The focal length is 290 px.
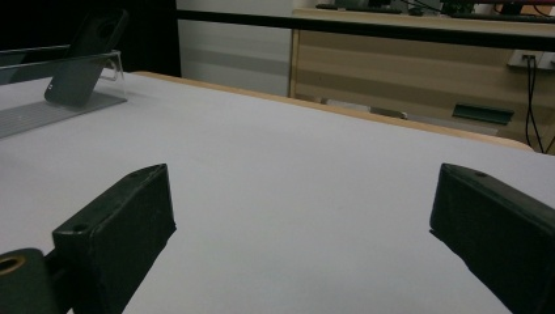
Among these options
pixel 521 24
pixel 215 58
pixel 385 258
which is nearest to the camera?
pixel 385 258

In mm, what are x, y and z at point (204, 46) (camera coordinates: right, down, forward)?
(-425, -652, 1672)

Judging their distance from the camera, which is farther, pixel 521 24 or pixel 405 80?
pixel 405 80

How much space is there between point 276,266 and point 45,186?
0.213 m

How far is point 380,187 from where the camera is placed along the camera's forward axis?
0.262 metres

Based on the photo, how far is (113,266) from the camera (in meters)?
0.062

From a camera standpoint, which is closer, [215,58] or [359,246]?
[359,246]

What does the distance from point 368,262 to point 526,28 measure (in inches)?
53.75

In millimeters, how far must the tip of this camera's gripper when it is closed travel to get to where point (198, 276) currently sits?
104

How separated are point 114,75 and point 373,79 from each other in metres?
1.227

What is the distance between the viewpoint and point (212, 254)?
0.611 ft

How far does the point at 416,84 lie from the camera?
130.8 centimetres

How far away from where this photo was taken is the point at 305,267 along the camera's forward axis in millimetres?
180

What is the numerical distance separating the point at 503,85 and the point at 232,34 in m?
1.302

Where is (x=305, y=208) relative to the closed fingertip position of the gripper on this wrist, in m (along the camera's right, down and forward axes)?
(0.014, 0.036, 0.119)

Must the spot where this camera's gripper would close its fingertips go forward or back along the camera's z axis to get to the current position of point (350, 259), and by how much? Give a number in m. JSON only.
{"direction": "forward", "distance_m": 0.075}

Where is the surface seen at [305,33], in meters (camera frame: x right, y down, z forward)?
(0.144, -0.622, 1.427)

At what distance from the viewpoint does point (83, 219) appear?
60 mm

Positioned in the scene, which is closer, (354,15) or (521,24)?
(521,24)

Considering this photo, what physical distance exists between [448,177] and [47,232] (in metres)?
0.244

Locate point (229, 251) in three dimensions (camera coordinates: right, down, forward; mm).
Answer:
(-31, 63, 189)

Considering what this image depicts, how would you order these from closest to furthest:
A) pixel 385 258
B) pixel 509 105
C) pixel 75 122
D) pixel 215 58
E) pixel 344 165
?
1. pixel 385 258
2. pixel 344 165
3. pixel 75 122
4. pixel 509 105
5. pixel 215 58

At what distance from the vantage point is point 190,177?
0.870 ft

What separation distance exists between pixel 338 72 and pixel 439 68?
17.75 inches

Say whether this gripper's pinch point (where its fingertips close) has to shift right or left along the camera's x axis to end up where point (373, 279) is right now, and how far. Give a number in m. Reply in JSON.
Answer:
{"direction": "right", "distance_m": 0.051}

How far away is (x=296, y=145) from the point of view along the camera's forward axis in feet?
1.091

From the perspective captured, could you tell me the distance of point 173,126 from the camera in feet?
1.201
